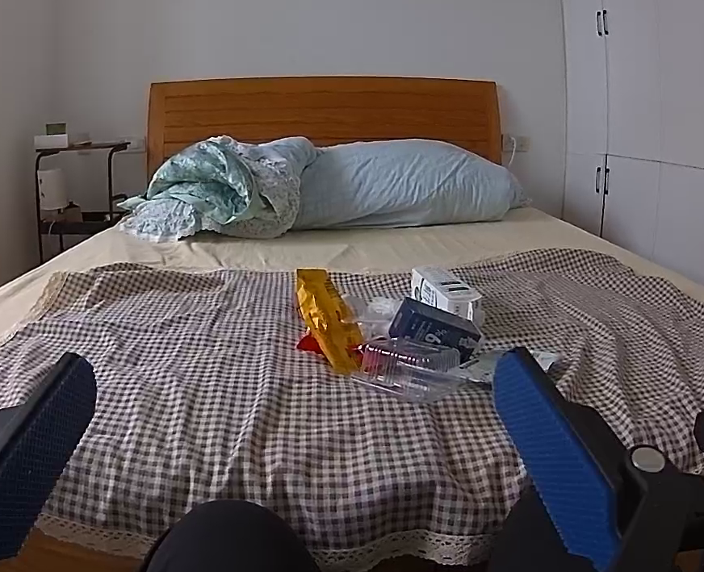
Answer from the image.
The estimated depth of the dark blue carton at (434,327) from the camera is 0.733 m.
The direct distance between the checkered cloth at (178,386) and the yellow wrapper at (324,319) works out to 0.251 m.
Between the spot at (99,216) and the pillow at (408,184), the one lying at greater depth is the spot at (99,216).
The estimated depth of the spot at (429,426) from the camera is 0.572 m.
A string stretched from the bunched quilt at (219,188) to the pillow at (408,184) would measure 0.664 m.
